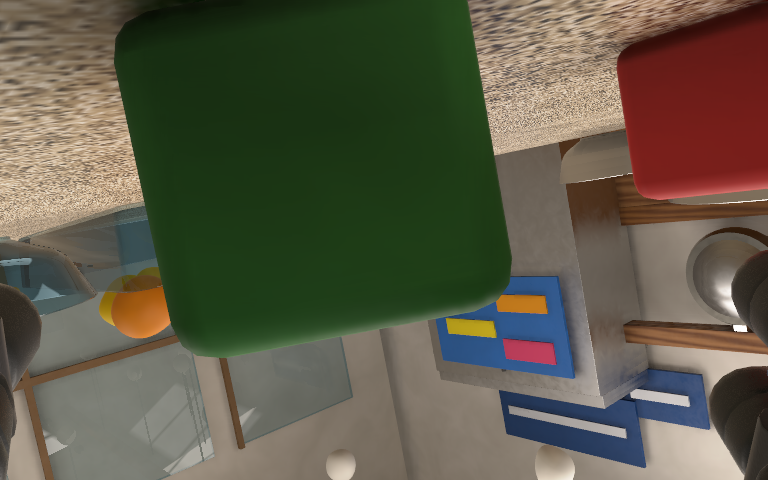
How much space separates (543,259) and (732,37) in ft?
10.81

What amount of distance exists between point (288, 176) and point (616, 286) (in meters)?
3.58

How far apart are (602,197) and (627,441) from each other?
4.827 ft

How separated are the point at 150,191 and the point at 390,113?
1.60 inches

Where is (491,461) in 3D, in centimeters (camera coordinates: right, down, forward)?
(80.4, 165.6, 479.7)

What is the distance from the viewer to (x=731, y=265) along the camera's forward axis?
114.67 inches

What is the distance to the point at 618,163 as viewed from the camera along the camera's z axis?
4.304 feet

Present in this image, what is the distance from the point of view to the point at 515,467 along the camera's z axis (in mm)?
4611

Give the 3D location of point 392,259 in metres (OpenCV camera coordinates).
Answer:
(0.001, 0.003, 0.103)

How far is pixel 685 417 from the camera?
3.46 metres

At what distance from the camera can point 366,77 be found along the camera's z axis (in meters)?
0.10

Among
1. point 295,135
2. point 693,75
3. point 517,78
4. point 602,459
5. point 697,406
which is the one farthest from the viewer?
point 602,459

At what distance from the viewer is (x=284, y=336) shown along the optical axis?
0.348ft

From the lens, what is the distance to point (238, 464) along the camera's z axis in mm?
4590

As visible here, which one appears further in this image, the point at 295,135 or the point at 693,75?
the point at 693,75

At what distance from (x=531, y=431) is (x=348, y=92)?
454.7 centimetres

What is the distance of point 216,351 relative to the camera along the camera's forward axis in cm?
10.6

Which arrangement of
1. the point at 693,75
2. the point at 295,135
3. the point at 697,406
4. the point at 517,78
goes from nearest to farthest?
the point at 295,135, the point at 693,75, the point at 517,78, the point at 697,406

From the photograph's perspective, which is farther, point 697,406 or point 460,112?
point 697,406

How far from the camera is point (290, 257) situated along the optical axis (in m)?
0.10

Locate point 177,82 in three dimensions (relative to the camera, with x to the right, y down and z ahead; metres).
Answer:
(-0.032, -0.025, 0.100)

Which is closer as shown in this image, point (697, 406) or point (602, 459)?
point (697, 406)

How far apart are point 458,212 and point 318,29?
0.04m
